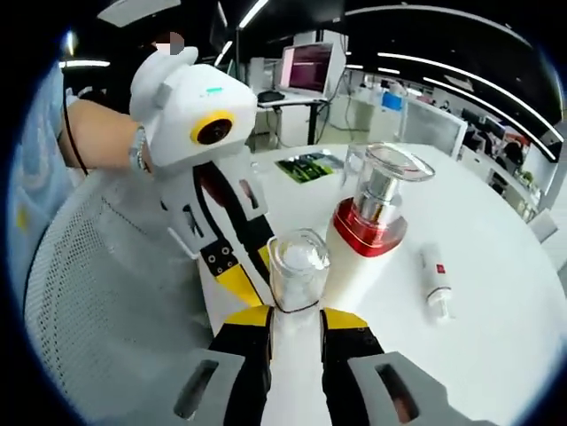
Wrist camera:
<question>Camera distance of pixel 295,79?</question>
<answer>Approx. 64 centimetres.</answer>
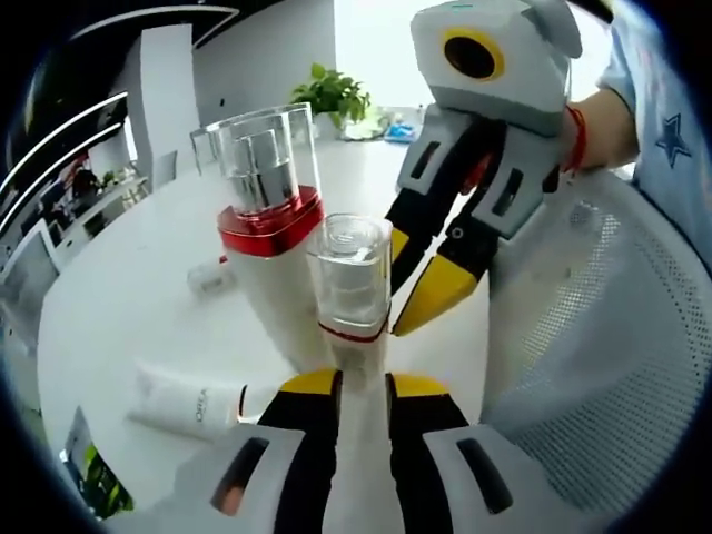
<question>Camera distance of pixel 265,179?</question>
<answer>Approx. 7 centimetres.</answer>
